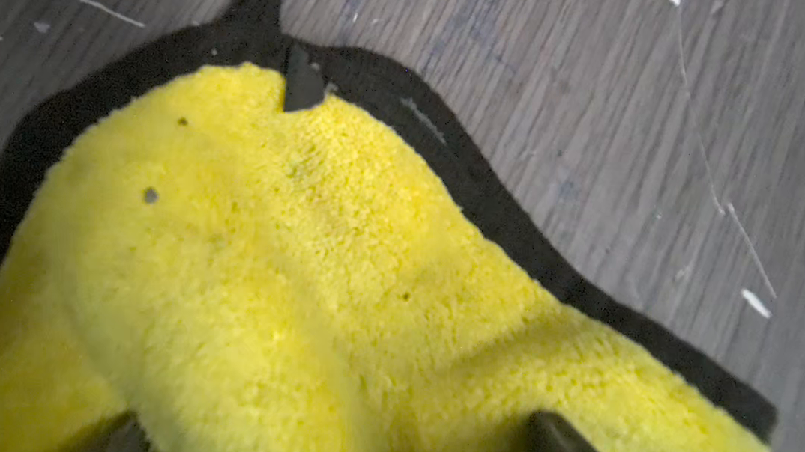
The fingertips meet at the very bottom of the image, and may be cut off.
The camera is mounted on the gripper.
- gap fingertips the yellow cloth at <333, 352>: 0.02 m
